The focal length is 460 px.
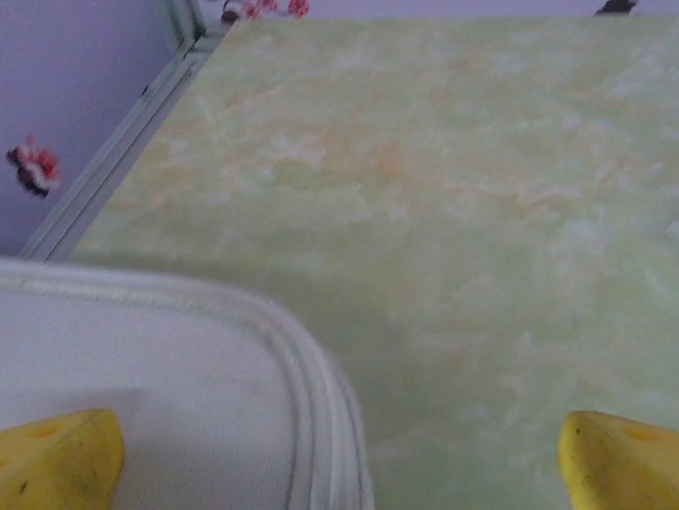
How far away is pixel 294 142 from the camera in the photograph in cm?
31.0

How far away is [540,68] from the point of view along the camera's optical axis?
338 mm

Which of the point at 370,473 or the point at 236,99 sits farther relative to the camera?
the point at 236,99

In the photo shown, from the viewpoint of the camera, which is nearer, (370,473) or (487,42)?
(370,473)

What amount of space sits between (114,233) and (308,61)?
8.32 inches

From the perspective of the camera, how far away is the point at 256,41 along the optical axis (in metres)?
0.41

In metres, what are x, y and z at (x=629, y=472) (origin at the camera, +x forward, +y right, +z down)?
(0.073, 0.046, 0.035)

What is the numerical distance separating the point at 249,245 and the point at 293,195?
1.74 inches

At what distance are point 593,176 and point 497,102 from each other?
8.9 cm

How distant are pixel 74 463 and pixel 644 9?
1.621 ft

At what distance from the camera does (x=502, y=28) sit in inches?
15.02

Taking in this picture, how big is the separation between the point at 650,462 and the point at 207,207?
0.829 ft

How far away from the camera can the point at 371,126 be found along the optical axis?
1.027ft

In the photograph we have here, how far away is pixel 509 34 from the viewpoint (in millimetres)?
374

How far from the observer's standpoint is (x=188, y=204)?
0.923ft

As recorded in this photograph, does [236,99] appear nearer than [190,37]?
Yes

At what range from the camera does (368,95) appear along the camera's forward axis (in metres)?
0.34

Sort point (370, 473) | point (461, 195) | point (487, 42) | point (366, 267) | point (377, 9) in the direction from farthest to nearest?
point (377, 9) → point (487, 42) → point (461, 195) → point (366, 267) → point (370, 473)

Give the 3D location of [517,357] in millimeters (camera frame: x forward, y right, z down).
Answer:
(198, 77, 44)

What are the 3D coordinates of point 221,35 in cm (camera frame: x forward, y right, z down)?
(44.9, -11.6, -21.5)

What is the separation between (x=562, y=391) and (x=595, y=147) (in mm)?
164

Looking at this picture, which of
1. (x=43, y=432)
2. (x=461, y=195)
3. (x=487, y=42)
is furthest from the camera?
(x=487, y=42)

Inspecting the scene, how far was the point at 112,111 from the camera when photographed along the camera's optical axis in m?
0.39
